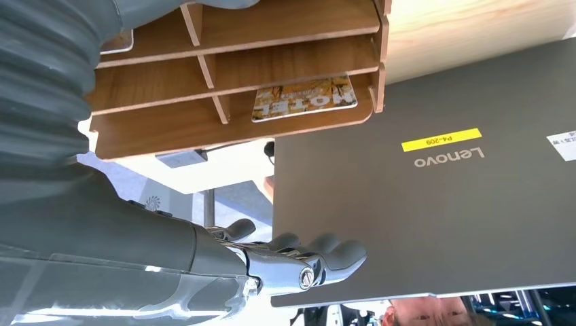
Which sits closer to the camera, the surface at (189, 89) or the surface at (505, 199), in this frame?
The surface at (189, 89).

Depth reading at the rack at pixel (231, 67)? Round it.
About 17 centimetres.

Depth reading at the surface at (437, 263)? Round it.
About 22 centimetres.

